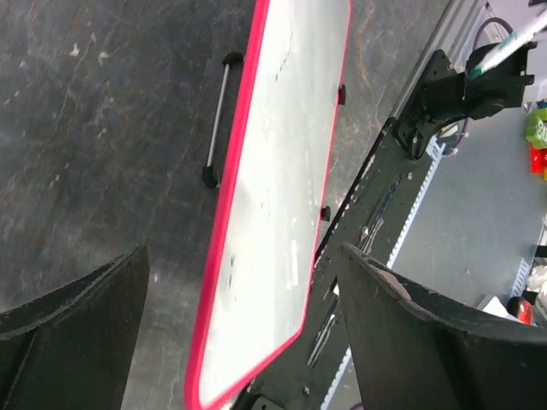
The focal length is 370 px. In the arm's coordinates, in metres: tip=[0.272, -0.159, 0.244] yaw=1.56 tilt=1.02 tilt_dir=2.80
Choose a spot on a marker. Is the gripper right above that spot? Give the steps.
Marker: pixel (518, 38)
Going straight down, the gripper lands at: (217, 249)
Error right in the image ~ 0.162 m
Error up in the image ~ 0.116 m
Image right, in the arm's axes = (cos(yaw), sin(yaw)) = (cos(1.56), sin(1.56)) = (0.011, 1.000)
Image up, in the arm's axes = (-sin(yaw), cos(yaw)) = (-1.000, 0.011)
Move = error right * image right + error up * image up = 0.162 * (0.011, 1.000) + 0.116 * (-1.000, 0.011) = (-0.114, 0.163) m
New position = tip + move = (0.272, -0.159) + (-0.114, 0.163) = (0.158, 0.004) m
Length of the move = sqrt((-0.114)**2 + 0.163**2) = 0.199 m
Lined up (within 0.02 m)? 0.199 >= 0.02, so no
